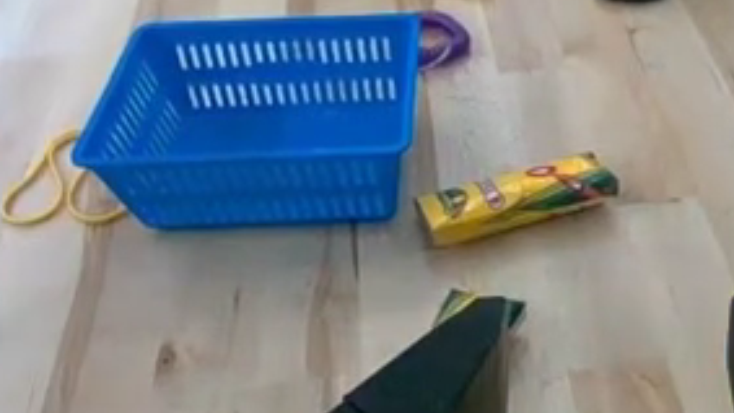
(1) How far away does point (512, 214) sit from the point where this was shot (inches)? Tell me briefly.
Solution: Point (512, 214) lies at roughly 15.8 in from the camera.
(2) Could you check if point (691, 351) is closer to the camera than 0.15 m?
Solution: No.
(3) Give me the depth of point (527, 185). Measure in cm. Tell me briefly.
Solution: The distance from the camera to point (527, 185) is 40.4 cm.
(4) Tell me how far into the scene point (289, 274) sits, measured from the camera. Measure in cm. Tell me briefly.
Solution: The distance from the camera to point (289, 274) is 41.6 cm.
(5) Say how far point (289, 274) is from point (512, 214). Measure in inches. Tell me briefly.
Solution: As the crow flies, point (289, 274) to point (512, 214) is 4.3 in.
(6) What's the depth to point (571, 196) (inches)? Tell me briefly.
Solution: The camera sees point (571, 196) at a depth of 15.9 in.
